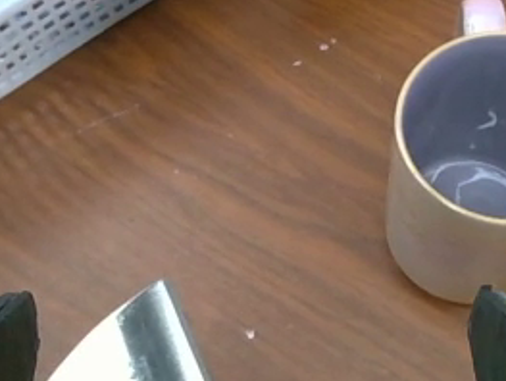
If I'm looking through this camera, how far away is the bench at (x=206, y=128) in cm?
The distance from the camera to the bench at (x=206, y=128) is 44.6 centimetres.
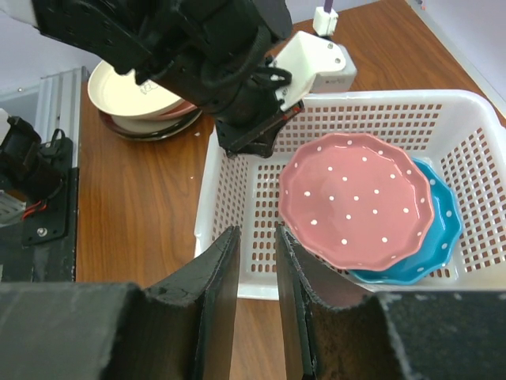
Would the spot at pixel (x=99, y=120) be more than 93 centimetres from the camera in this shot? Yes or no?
No.
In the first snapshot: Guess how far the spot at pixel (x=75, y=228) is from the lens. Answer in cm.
The distance between the lens and the spot at pixel (x=75, y=228) is 43.0 centimetres.
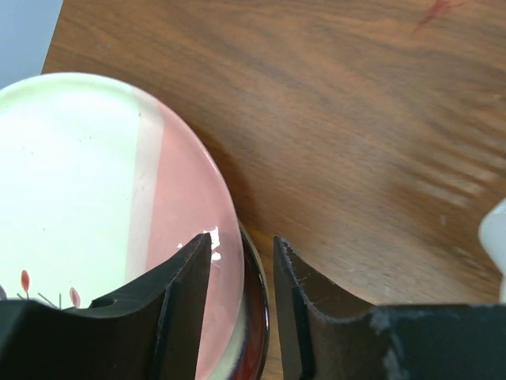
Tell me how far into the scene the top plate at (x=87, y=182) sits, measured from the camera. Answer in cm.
The z-distance from the camera to the top plate at (x=87, y=182) is 17.6 centimetres.
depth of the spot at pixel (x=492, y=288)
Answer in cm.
In this image, the depth of the spot at pixel (x=492, y=288) is roughly 19.1 centimetres.
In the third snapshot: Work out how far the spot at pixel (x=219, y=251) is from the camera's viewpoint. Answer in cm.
Looking through the camera, the spot at pixel (x=219, y=251) is about 15.8 centimetres away.
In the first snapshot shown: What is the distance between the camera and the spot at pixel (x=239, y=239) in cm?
Relative to the camera, the spot at pixel (x=239, y=239) sits at a depth of 41.4 centimetres.
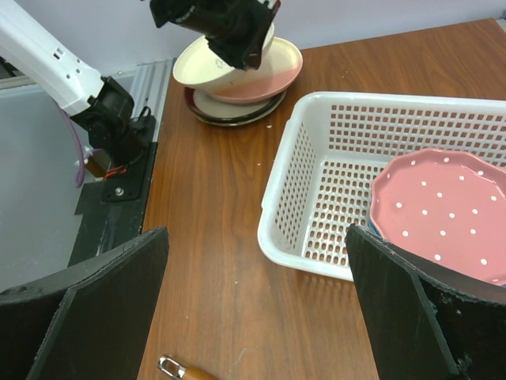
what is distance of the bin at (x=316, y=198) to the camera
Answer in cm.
The range from the camera to the bin at (x=316, y=198) is 47.0 centimetres.
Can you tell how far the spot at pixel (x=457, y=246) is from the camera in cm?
The z-distance from the camera to the spot at pixel (x=457, y=246) is 36.9 centimetres.
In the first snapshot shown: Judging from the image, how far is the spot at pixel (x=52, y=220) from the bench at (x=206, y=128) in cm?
The spot at pixel (x=52, y=220) and the bench at (x=206, y=128) are 10.3 centimetres apart.
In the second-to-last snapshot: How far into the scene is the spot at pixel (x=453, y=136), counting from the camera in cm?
Relative to the camera, the spot at pixel (x=453, y=136) sits at a depth of 18.6 centimetres.
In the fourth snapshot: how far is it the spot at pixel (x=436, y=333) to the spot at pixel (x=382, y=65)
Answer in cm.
The real-world distance between the spot at pixel (x=436, y=333) and the spot at pixel (x=382, y=65) is approximately 64.7 centimetres.
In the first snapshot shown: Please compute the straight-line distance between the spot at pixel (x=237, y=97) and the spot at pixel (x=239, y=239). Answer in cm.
The spot at pixel (x=239, y=239) lies at a distance from the spot at pixel (x=237, y=97) of about 9.0 centimetres.
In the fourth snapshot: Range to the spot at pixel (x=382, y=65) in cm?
The spot at pixel (x=382, y=65) lies at roughly 61.5 centimetres from the camera.
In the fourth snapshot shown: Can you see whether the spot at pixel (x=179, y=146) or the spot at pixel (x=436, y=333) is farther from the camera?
For the spot at pixel (x=179, y=146) versus the spot at pixel (x=436, y=333), the deeper object is the spot at pixel (x=179, y=146).
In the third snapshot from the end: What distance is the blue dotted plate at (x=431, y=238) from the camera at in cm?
From the lens, the blue dotted plate at (x=431, y=238) is about 39.2 centimetres away.
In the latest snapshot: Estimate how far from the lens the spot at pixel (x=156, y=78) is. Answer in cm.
The estimated depth of the spot at pixel (x=156, y=78) from the camera is 70.8 centimetres.
